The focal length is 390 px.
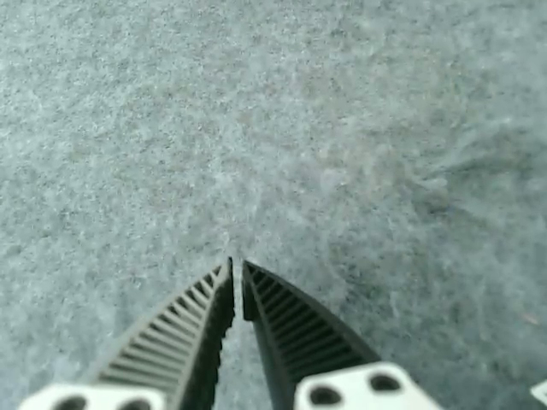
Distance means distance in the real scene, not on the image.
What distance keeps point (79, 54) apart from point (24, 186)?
3.28 inches

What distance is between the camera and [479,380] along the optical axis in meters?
0.137

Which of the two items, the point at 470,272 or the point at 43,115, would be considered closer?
the point at 470,272

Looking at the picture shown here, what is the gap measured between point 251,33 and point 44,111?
0.119 m

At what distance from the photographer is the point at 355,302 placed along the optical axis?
0.499 feet

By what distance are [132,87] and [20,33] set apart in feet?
0.297

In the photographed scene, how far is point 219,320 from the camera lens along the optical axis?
0.108m

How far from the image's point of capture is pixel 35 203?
0.612ft

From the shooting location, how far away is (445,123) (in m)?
0.168

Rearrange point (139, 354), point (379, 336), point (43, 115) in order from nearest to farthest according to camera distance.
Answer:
1. point (139, 354)
2. point (379, 336)
3. point (43, 115)

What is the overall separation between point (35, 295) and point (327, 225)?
130 millimetres

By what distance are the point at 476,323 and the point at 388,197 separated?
0.056 metres

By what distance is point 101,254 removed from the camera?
172 millimetres

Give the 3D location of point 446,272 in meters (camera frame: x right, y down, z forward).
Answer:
(0.069, 0.027, 0.148)

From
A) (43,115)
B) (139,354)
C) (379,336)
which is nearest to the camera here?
(139,354)

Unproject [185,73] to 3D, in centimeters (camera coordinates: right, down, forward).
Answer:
(-4.2, -6.6, 20.1)

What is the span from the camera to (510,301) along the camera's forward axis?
140 mm

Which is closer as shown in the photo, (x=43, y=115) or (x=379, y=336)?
(x=379, y=336)

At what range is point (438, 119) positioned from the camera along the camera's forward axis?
0.553 ft

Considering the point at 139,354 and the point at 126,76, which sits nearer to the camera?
the point at 139,354

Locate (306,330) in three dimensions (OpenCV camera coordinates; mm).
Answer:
(10, 31, 93)

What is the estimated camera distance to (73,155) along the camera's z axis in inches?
7.66
